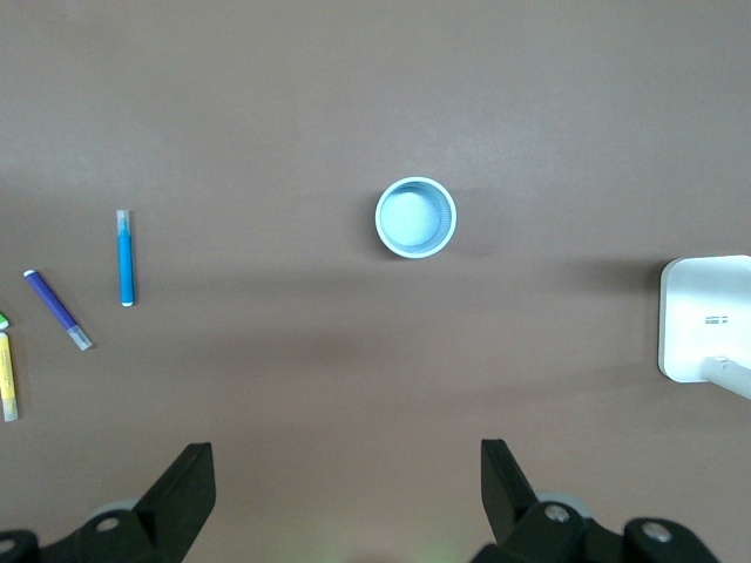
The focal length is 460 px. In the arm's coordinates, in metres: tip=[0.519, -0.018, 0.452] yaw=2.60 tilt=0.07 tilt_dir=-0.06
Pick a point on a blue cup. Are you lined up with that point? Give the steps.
Blue cup: pixel (417, 216)
Where the gripper would land: (388, 276)
Error right in the picture ≈ 0.038 m
Error up in the picture ≈ 0.080 m
Picture right, in the arm's axes = (cos(yaw), sin(yaw)) = (cos(2.60), sin(2.60)) = (-0.857, 0.516)
Picture up, in the arm's axes = (-sin(yaw), cos(yaw)) = (-0.516, -0.857)
Move = error right × picture right + error up × picture up = 0.038 × (-0.857, 0.516) + 0.080 × (-0.516, -0.857) = (-0.074, -0.049) m
Target = tip + move = (0.519, -0.018) + (-0.074, -0.049) = (0.445, -0.067) m
Distance to move = √((-0.074)² + (-0.049)²) = 0.089 m
Lined up (within 0.02 m)? 0.089 ≥ 0.02, so no
